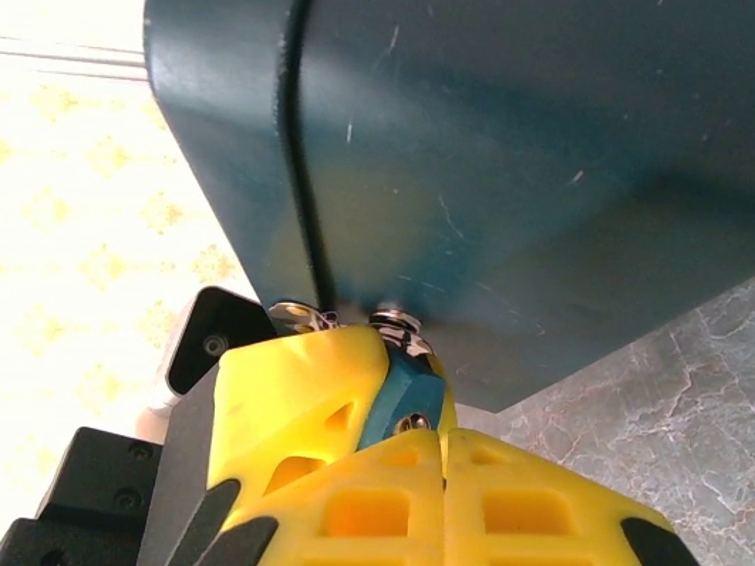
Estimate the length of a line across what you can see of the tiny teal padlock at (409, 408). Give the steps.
Physical size ≈ 1.3 cm
Opposite edges: (375, 397), (439, 418)
Size in the image = sqrt((439 - 375)^2 + (418 - 397)^2) = 67 px
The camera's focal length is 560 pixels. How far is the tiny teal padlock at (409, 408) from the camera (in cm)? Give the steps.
Distance from the camera = focal length * physical size / size in the image = 560 * 1.3 / 67 = 10.9 cm
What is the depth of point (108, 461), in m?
0.142
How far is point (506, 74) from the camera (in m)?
0.067
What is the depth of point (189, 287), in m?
0.697
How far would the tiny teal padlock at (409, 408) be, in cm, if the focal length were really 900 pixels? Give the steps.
Distance from the camera = focal length * physical size / size in the image = 900 * 1.3 / 67 = 17.5 cm
